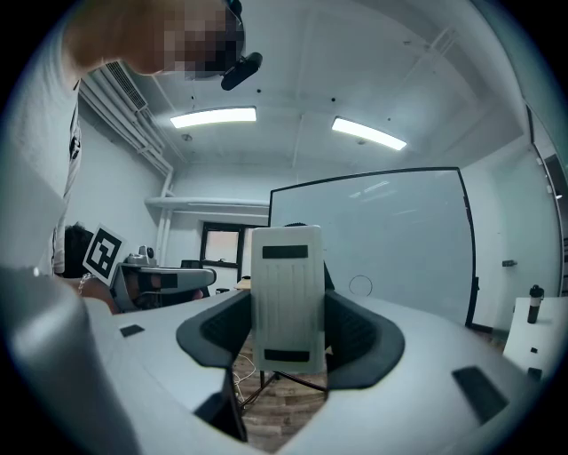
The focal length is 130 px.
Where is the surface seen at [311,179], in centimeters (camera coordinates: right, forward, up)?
(51.7, 266.3, 100.0)

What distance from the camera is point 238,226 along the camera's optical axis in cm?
269.6

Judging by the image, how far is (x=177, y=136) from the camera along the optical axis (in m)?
1.817

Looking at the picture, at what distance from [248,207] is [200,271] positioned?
6.826 feet

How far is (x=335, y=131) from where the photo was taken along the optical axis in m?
1.913

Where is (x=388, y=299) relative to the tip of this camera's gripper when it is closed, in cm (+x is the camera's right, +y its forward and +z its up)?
(48.1, 38.2, -28.4)

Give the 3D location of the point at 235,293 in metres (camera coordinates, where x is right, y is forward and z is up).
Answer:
(-0.034, 0.082, -0.044)

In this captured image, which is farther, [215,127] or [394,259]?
[215,127]

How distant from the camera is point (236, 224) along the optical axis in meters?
2.694

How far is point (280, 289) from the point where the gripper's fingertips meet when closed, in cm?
2.4

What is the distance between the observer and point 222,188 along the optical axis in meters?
2.406

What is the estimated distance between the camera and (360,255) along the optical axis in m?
0.592

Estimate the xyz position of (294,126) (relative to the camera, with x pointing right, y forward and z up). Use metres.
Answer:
(0.131, 1.868, 1.625)

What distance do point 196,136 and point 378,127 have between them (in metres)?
3.238

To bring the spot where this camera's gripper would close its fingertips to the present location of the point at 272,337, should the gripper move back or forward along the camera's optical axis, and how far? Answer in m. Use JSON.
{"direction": "back", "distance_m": 0.027}

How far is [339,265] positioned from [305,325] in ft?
2.043

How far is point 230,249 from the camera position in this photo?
2617 millimetres

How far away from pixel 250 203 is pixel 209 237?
4.421 ft

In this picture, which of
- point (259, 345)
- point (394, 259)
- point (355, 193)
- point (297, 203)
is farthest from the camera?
point (297, 203)

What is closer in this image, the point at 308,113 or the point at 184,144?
the point at 308,113

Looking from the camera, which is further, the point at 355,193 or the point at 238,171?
the point at 238,171

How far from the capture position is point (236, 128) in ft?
6.156

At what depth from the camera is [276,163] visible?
2.639m

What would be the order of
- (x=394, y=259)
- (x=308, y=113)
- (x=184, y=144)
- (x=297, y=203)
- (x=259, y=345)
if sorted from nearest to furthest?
1. (x=259, y=345)
2. (x=394, y=259)
3. (x=297, y=203)
4. (x=308, y=113)
5. (x=184, y=144)

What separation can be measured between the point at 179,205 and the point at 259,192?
1.511 m

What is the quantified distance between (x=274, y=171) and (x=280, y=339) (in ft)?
9.217

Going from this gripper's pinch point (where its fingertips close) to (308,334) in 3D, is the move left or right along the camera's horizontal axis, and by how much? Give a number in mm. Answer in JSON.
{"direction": "right", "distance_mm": 22}
